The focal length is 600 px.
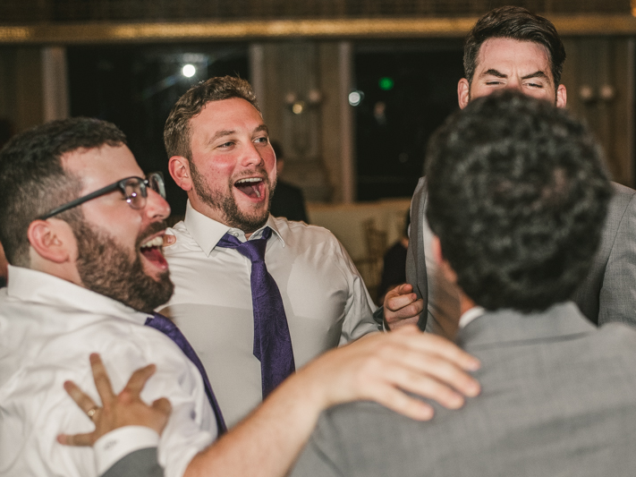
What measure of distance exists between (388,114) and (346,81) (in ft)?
3.40

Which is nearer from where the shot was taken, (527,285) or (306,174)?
(527,285)

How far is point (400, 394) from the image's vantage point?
79 centimetres

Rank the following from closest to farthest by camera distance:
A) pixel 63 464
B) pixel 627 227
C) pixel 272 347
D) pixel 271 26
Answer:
pixel 63 464, pixel 627 227, pixel 272 347, pixel 271 26

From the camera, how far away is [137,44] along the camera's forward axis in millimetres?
9848

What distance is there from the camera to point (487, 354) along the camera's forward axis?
0.83m

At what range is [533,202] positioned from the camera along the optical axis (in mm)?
775

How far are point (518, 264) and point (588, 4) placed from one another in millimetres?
10720

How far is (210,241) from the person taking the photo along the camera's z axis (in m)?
1.81

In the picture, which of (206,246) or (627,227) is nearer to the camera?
(627,227)

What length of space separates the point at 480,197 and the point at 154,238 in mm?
802

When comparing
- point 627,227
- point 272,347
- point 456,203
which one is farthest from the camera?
point 272,347

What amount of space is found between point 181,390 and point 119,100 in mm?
10256

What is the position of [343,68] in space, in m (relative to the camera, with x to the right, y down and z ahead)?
(0.42, -2.82, 10.04)

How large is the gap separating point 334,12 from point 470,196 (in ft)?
32.0

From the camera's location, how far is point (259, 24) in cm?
935

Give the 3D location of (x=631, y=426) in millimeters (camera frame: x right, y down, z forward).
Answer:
(426, 256, 816)

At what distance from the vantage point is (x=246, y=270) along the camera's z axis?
180cm

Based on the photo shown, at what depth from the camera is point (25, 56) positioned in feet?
31.8

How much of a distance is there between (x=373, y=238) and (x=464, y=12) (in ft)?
16.3

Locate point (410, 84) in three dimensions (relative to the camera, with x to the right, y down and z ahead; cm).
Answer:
(163, -272, 1065)

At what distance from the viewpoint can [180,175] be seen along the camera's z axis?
1.88 m

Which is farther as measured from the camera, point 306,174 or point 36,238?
point 306,174
